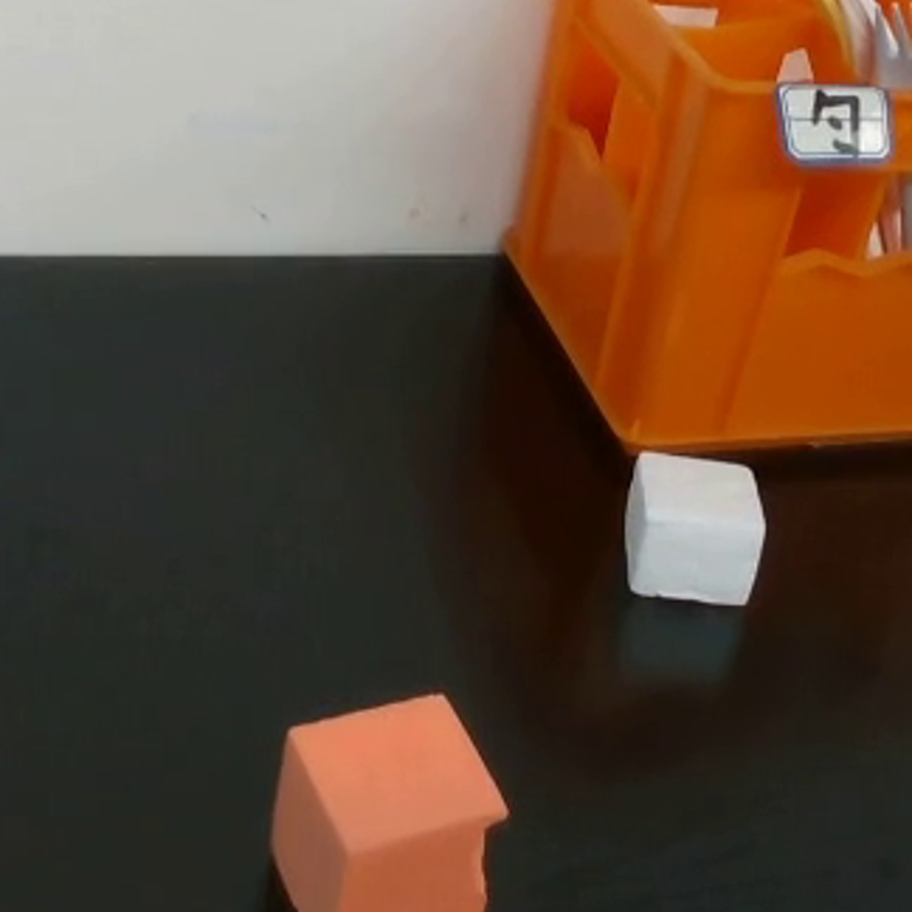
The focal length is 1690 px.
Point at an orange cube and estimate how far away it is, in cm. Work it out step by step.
Pixel: (387, 795)
Opposite edges: (274, 856), (501, 802)
Apparent size = √((501 − 274)² + (856 − 802)²) = 233 px
True size ≈ 5.3 cm
Distance from the camera = focal length × true size ÷ apparent size = 1690 × 5.3 ÷ 233 = 38.4 cm
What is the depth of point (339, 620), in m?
0.463
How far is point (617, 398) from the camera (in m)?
0.552
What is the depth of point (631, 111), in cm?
55.2
